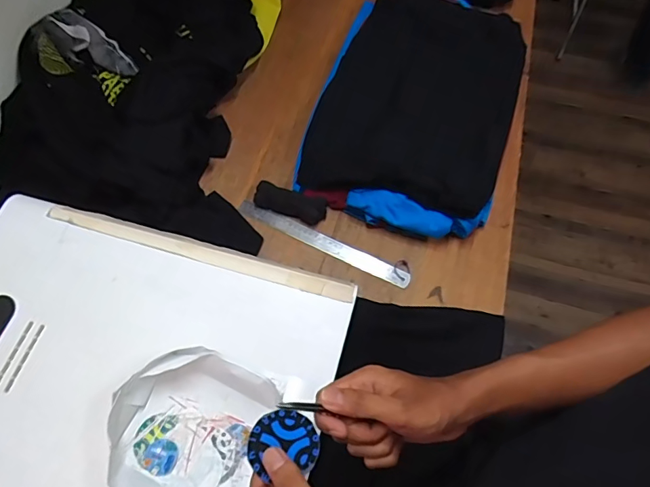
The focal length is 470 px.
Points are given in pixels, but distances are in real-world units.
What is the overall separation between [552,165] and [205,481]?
1.77 metres

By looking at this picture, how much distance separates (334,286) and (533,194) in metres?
1.43

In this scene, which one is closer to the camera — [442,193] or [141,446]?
[141,446]

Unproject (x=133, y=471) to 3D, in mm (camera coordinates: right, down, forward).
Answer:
(-203, 242, 494)

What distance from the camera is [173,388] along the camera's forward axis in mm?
532

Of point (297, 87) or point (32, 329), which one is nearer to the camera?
point (32, 329)

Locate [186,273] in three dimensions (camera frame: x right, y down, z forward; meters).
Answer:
(-0.178, 0.038, 0.597)

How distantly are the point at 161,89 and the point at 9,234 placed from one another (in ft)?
1.21

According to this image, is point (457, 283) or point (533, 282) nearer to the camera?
point (457, 283)

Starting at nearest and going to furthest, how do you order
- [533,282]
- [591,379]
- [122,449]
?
[591,379] → [122,449] → [533,282]

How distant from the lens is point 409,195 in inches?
30.73

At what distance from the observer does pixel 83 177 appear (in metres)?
0.77

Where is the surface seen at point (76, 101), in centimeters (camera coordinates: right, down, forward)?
(-42.2, -24.2, 79.0)

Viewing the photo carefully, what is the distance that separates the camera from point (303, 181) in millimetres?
814

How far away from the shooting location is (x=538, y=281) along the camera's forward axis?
5.235 feet

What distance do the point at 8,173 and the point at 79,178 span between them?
6.26 inches

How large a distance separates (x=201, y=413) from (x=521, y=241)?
4.766 ft

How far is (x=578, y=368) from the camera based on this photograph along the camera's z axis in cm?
39.9

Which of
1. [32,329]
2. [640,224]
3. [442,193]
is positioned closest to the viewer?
[32,329]

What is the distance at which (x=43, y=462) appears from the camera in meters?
0.51

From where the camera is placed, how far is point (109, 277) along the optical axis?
592 millimetres

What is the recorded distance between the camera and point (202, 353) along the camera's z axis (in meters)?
0.51

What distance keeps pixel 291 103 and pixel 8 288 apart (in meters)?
0.61
